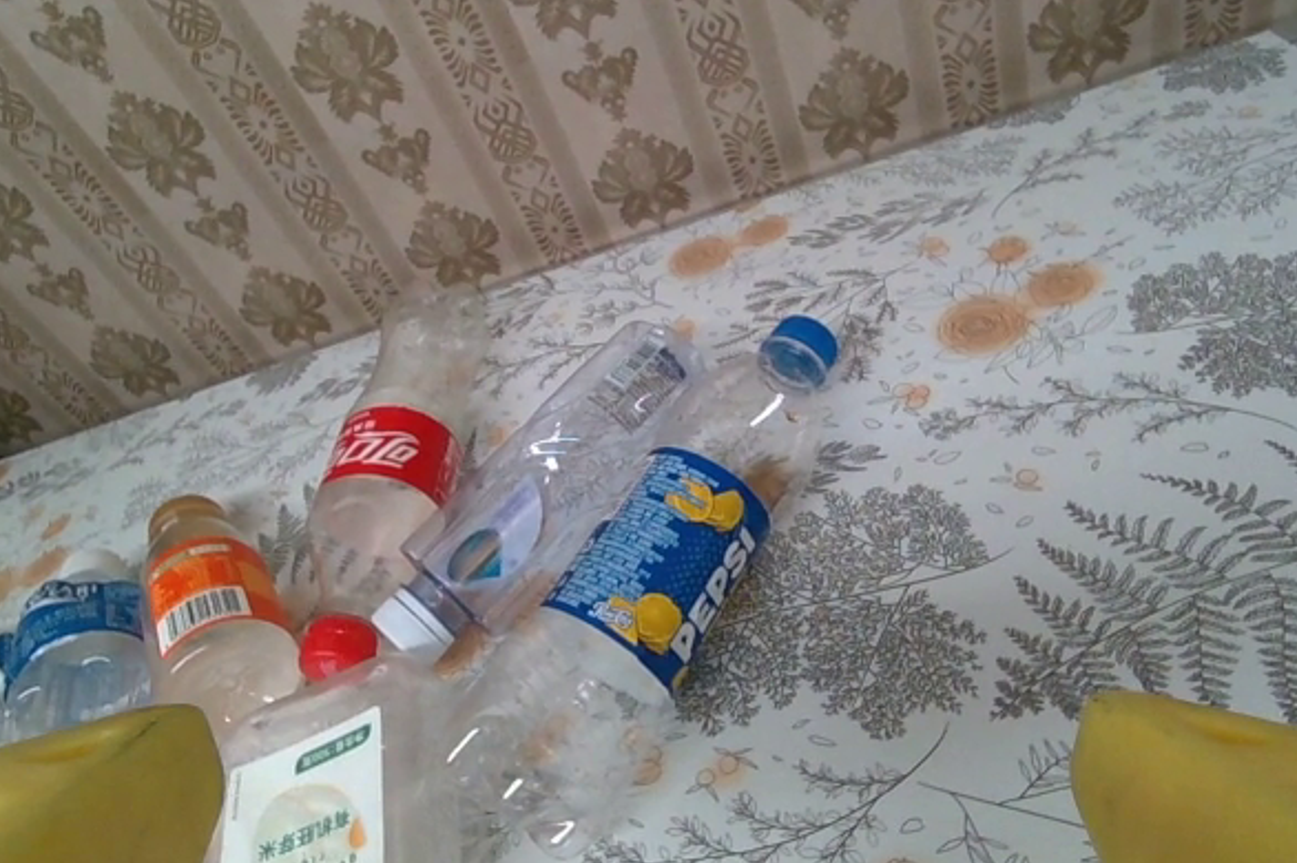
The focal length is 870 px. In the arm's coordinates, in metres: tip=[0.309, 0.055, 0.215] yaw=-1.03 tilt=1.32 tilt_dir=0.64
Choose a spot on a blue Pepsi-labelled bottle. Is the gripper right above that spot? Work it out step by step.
Blue Pepsi-labelled bottle: at (662, 567)
Where the gripper would land: below the image
Offset right in the image ~ -0.045 m
Offset up in the image ~ 0.143 m
Image right, in the arm's axes = (cos(yaw), sin(yaw)) = (cos(-1.03), sin(-1.03)) = (0.515, -0.857)
Image up, in the arm's axes = (-sin(yaw), cos(yaw)) = (0.857, 0.515)
Move = offset right * image right + offset up * image up = -0.045 * (0.515, -0.857) + 0.143 * (0.857, 0.515) = (0.099, 0.112) m
Goal = tip + move = (0.309, 0.055) + (0.099, 0.112) = (0.408, 0.167) m
Length of the move = sqrt(0.099**2 + 0.112**2) = 0.149 m
Lined up (within 0.02 m)? 0.149 >= 0.02, so no
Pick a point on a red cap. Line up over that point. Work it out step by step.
Red cap: at (337, 647)
Where the gripper would land: below the image
Offset right in the image ~ -0.188 m
Offset up in the image ~ 0.156 m
Image right, in the arm's axes = (cos(yaw), sin(yaw)) = (cos(-1.03), sin(-1.03)) = (0.515, -0.857)
Image up, in the arm's axes = (-sin(yaw), cos(yaw)) = (0.857, 0.515)
Move = offset right * image right + offset up * image up = -0.188 * (0.515, -0.857) + 0.156 * (0.857, 0.515) = (0.037, 0.241) m
Goal = tip + move = (0.309, 0.055) + (0.037, 0.241) = (0.346, 0.296) m
Length of the move = sqrt(0.037**2 + 0.241**2) = 0.244 m
Already lined up (within 0.02 m)? 0.244 >= 0.02, so no
